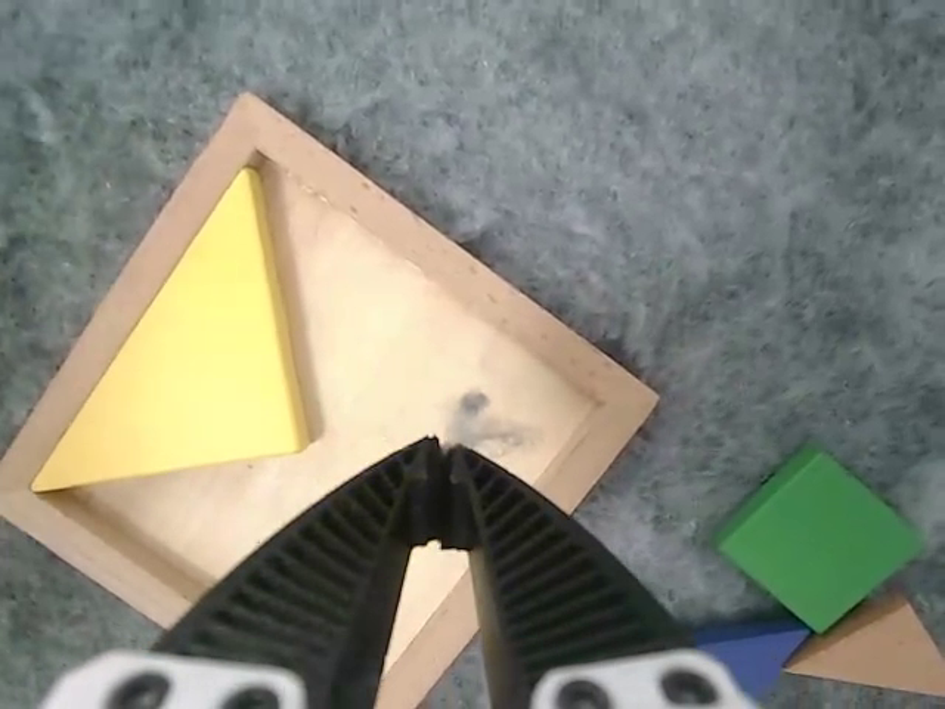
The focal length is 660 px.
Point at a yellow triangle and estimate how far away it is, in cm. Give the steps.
Pixel: (200, 377)
Endpoints: (136, 326), (307, 439)
Apparent span = √((307 - 136)² + (439 - 326)²) = 205 px
Real span ≈ 5.1 cm
Depth = focal length × real span / apparent span = 660 × 5.1 / 205 = 16.4 cm
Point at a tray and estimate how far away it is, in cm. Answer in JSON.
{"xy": [488, 310], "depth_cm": 17.0}
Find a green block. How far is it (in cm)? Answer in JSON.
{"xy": [815, 539], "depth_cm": 16.8}
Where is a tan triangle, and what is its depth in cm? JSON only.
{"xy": [879, 650], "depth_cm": 17.0}
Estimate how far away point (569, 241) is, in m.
0.172
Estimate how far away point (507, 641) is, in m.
0.084
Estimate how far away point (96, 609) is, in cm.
18.8
